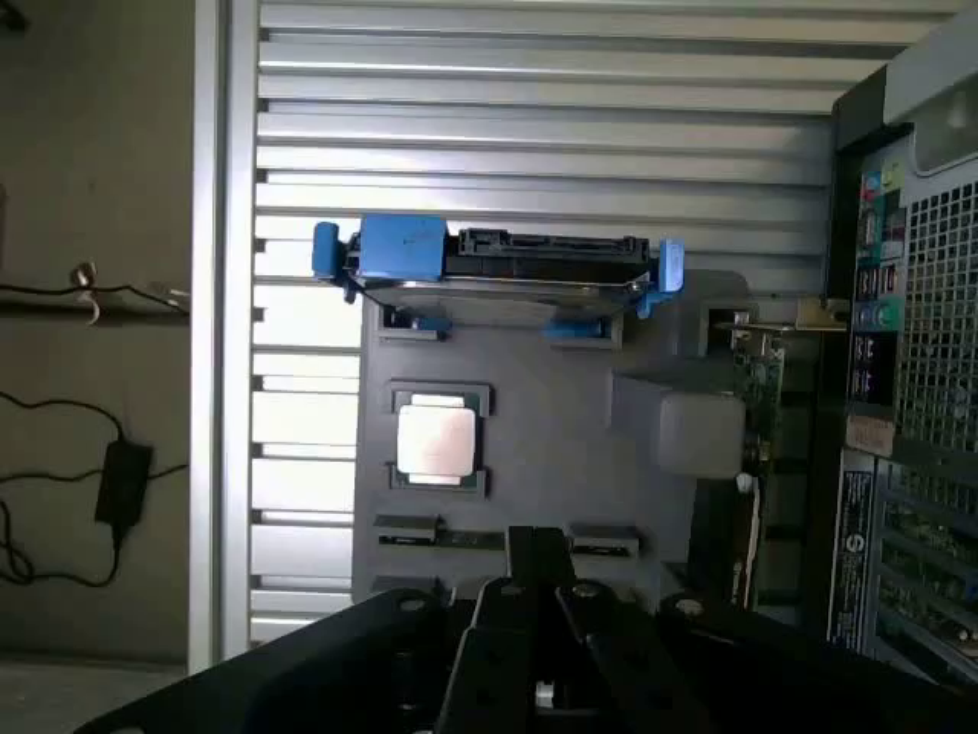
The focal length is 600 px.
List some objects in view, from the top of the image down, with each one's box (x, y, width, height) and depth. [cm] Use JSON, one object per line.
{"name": "grey foam tray", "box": [353, 274, 390, 330], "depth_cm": 34.1}
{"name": "green circuit board", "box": [734, 338, 51, 127], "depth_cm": 27.2}
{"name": "black power adapter", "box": [95, 439, 58, 108], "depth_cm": 121.2}

